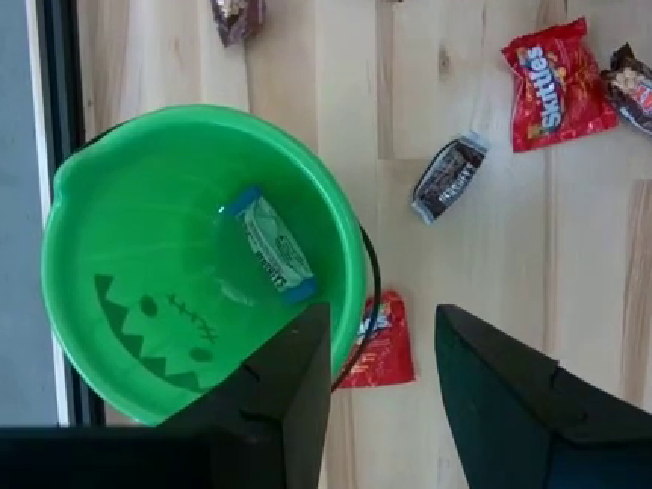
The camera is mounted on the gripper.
I'd like to know how much farther the light-blue-and-white bar at (268, 247) is than the point at (14, 465) from where the camera is. [cm] Reply in plain English.
My estimate is 31.5 cm.

the camera and the green bucket at (192, 250) more than 20 cm apart? (Y/N)
Y

Say the depth of the red packet at (381, 347). [cm] Reply in plain English.
Looks like 36.5 cm.

What depth does the camera see the point at (377, 241) at, in cm? Reply in plain English.
That's 36.4 cm.

what is distance of the point at (217, 359) to the camera
[cm] Reply in plain English.
Around 31.5 cm.

Please give distance of the green bucket at (192, 250) from the point at (14, 465). [cm] Reply in plain English.
Somewhere around 34.0 cm.

How far from the camera would you say the point at (496, 124) is, in cm? Reply in plain English.
The point at (496, 124) sits about 34.3 cm away.

